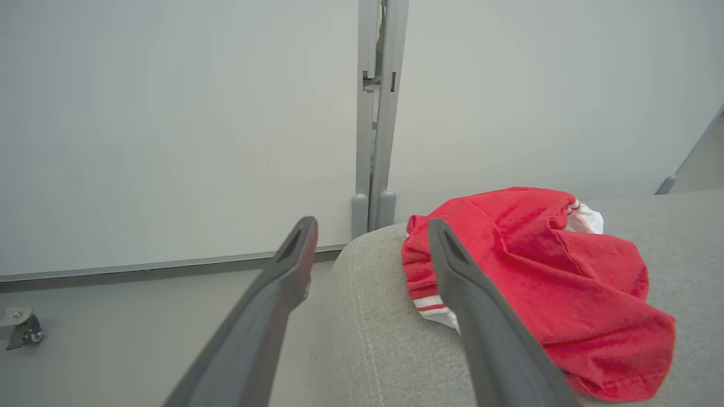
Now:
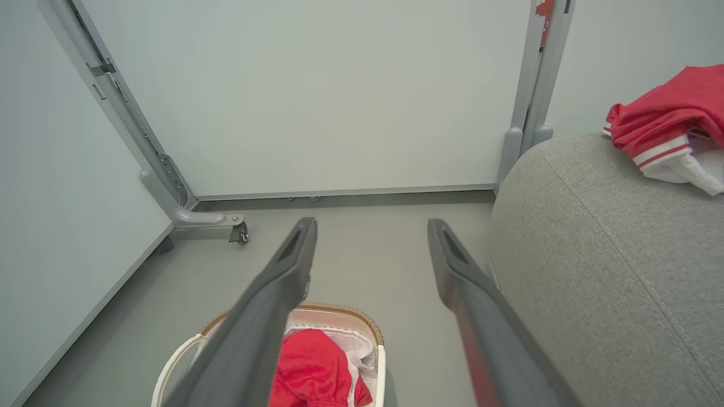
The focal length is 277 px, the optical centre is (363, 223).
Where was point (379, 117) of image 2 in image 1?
[210, 181]
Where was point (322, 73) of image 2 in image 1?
[124, 131]
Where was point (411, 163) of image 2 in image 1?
[258, 227]
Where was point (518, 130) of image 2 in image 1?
[363, 196]
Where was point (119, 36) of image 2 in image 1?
out of view
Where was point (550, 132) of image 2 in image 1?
[393, 197]
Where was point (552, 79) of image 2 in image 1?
[387, 152]
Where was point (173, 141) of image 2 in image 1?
out of view
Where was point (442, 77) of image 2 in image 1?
[276, 145]
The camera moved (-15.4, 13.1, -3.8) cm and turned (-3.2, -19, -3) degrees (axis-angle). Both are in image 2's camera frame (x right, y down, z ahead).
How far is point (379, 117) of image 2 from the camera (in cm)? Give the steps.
Same point in image 1: (210, 181)
Lens distortion: small
Without the rotation = (210, 181) rotated by (3.2, 19, 3) degrees = (316, 166)
Disparity in x = 316 - 379 = -63 px
Pixels from centre = 316 - 363 = -47 px
Depth = (focal length · move right - pixels from centre · move ahead) / disparity = (277 · (-15.4) - (-47) · (-3.8)) / (-63) = (-4265.8 - 178.6) / (-63) = -4444.4 / (-63) = 70.5 cm
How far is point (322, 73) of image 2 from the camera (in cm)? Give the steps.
Same point in image 1: (124, 131)
Lens distortion: too large to triangulate
Depth by eye ≈ 64.4 cm
